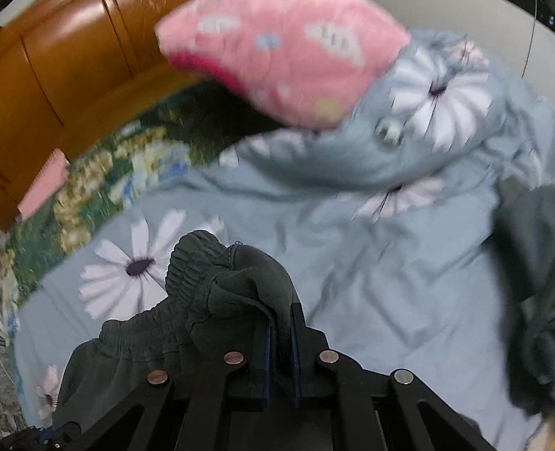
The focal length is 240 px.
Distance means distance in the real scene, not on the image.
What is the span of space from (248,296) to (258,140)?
9.47 inches

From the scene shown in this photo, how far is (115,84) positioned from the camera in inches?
20.76

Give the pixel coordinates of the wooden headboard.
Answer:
(39,74)

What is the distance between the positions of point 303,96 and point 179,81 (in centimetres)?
63.0

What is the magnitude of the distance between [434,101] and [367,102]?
0.096 meters

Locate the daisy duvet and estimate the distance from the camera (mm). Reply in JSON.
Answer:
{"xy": [356, 276], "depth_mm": 219}

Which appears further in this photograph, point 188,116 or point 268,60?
point 188,116

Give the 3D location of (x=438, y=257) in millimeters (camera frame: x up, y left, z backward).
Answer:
(-29, -162, -205)

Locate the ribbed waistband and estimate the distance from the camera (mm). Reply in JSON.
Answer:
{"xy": [150, 324], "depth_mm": 175}

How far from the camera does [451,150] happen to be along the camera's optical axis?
23.0 centimetres

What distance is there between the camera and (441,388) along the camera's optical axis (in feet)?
0.518

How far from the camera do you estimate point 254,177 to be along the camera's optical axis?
33.1cm

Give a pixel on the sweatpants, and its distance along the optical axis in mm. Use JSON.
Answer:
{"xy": [237, 292], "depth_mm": 125}

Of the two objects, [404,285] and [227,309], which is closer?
[227,309]

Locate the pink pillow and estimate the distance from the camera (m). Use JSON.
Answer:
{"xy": [285, 46], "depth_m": 0.239}

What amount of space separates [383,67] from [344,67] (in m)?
0.053

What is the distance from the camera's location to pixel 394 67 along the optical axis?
0.741 ft

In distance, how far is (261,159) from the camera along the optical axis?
12.21 inches

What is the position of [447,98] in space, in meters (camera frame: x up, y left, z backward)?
(0.168, -0.215, -0.224)

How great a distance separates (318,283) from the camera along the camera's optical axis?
246 millimetres

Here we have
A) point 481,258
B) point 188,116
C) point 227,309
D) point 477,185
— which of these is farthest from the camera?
point 188,116

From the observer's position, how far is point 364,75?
0.808 feet
